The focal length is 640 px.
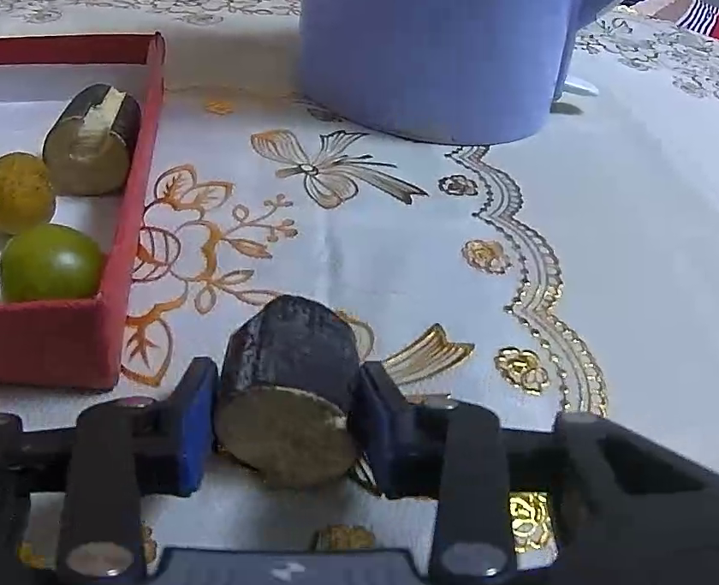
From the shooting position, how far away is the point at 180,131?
0.274 metres

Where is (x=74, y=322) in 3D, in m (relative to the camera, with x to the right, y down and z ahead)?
(-0.068, 0.008, 0.142)

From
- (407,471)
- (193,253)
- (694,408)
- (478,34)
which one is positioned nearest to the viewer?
(407,471)

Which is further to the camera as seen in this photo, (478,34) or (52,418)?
(478,34)

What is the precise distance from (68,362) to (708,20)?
2061 millimetres

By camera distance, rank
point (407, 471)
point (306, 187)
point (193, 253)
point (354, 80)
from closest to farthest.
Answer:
point (407, 471), point (193, 253), point (306, 187), point (354, 80)

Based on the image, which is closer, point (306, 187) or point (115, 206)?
point (115, 206)

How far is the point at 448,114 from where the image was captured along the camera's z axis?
0.293 meters

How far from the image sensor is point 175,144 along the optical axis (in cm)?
26.5

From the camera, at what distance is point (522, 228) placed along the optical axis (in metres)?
0.248

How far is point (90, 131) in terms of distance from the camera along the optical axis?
0.679ft

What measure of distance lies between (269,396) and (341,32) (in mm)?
223

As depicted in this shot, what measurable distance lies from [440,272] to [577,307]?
50mm

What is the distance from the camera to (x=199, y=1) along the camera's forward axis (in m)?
0.432

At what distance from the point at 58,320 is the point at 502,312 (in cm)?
13.6

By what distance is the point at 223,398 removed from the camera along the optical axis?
123 mm

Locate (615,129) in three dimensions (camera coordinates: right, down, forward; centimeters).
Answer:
(14.9, -9.0, 33.9)

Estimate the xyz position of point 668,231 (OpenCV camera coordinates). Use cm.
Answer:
(13.9, -2.4, 26.2)

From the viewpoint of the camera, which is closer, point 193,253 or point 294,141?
point 193,253

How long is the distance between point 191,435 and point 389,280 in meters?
0.120

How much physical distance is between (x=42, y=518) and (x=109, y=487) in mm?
65

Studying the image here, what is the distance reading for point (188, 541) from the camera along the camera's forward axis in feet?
0.440

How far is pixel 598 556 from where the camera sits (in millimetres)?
59
